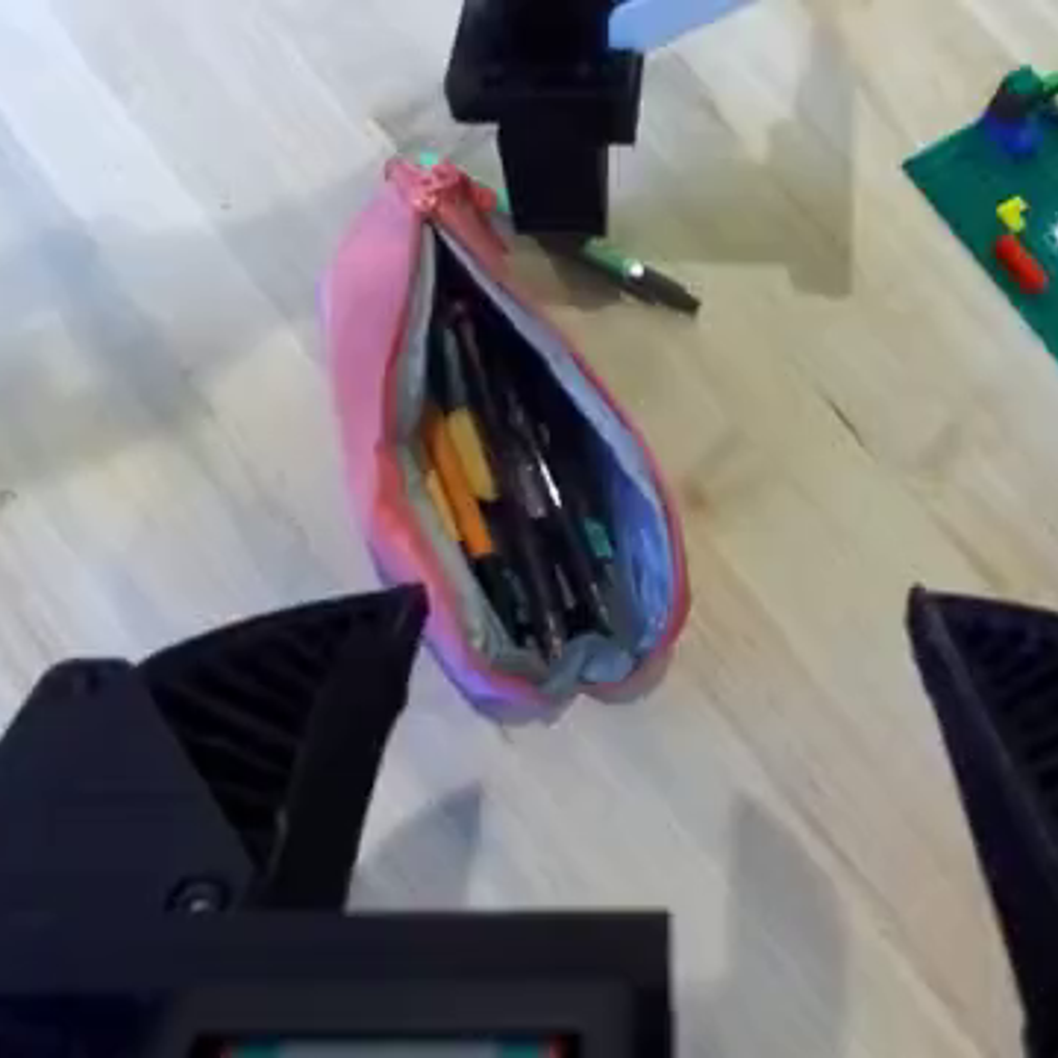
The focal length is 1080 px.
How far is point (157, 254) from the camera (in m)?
0.47
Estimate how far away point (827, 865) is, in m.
0.44
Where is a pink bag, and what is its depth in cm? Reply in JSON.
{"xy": [424, 251], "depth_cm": 38.7}
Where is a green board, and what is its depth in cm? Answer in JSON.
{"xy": [968, 174], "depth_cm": 55.8}
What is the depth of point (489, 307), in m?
0.42
